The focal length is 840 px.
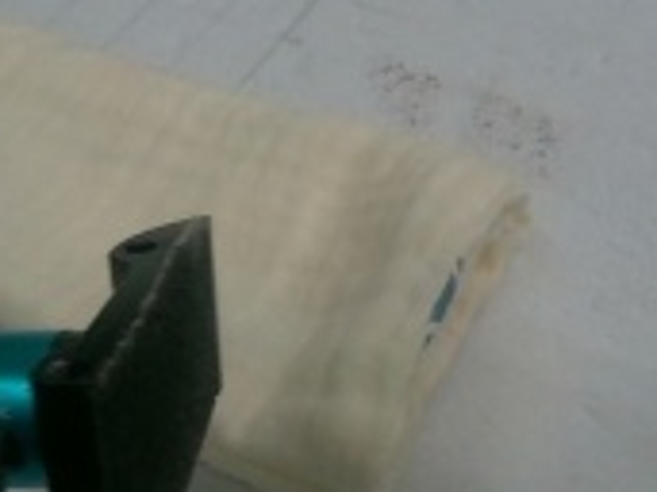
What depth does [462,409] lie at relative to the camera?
0.478ft

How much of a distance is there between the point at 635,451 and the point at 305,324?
2.43 inches

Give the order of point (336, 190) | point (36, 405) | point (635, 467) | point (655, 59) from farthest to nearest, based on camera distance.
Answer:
1. point (655, 59)
2. point (336, 190)
3. point (635, 467)
4. point (36, 405)

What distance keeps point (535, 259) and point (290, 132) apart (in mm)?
58

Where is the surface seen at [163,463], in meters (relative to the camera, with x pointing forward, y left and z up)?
(0.086, 0.017, -0.022)

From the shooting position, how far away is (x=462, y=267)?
15.6 centimetres

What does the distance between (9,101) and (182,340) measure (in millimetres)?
123

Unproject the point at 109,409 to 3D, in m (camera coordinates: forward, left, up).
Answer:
(0.073, 0.019, -0.014)

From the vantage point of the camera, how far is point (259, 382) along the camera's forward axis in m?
0.148

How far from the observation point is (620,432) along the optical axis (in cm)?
14.2

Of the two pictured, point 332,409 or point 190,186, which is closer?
point 332,409

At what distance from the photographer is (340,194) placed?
6.70 inches

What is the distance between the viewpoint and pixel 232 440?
14.1cm

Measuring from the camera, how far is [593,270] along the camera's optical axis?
0.163 metres

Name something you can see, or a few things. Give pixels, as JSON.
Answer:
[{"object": "cloth", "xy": [128, 228]}]

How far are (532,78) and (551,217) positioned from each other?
0.143 feet

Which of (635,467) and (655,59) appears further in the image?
(655,59)

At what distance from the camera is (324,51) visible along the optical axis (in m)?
0.208
